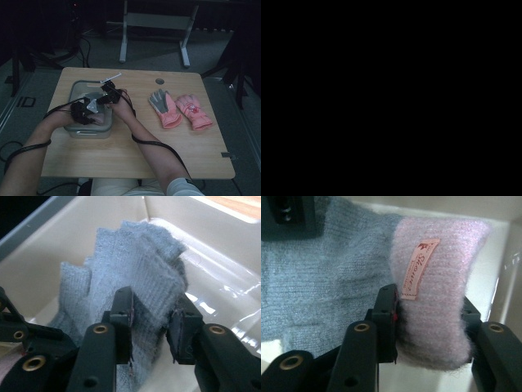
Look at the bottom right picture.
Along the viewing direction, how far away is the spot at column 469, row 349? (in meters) 0.072 meters
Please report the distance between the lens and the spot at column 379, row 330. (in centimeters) 7.6 centimeters
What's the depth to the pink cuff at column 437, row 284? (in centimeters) 8.1 centimeters
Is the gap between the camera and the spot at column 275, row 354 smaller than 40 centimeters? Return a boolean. True
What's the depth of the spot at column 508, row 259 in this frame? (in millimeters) 129 millimeters
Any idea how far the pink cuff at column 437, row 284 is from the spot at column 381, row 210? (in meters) 0.117 meters
